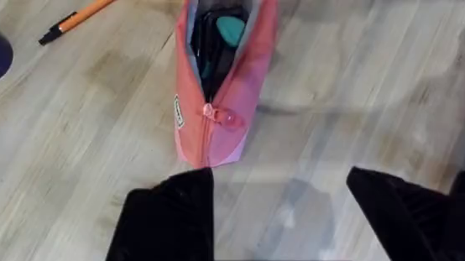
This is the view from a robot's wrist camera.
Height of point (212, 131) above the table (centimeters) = 8.4
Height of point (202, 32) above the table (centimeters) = 3.0
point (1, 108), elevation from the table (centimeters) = 0.0
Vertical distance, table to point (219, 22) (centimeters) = 3.9
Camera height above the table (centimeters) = 38.0
